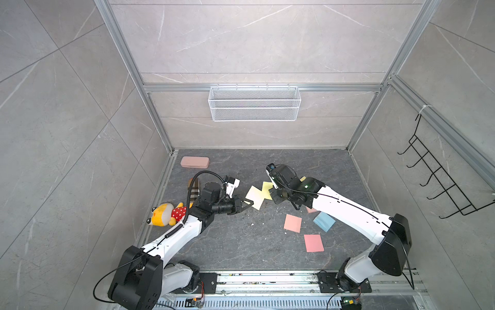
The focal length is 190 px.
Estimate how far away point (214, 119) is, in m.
0.970
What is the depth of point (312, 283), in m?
0.762
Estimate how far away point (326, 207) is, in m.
0.515
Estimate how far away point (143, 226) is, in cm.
95.6
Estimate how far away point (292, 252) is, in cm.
83.2
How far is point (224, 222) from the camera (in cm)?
91.8
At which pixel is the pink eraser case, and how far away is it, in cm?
(202, 162), 113.2 cm
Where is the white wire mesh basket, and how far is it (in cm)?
(267, 106), 90.2 cm
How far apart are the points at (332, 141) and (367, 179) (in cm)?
31.2
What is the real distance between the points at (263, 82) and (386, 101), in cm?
64.4
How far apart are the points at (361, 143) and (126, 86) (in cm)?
132.3
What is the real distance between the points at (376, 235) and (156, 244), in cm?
52.5
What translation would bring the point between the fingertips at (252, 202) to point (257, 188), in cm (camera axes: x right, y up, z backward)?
2.0, 6.0, -1.7
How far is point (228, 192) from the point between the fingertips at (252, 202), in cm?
11.3
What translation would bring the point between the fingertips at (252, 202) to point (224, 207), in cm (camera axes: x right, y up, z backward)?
-10.7, 0.0, 8.3
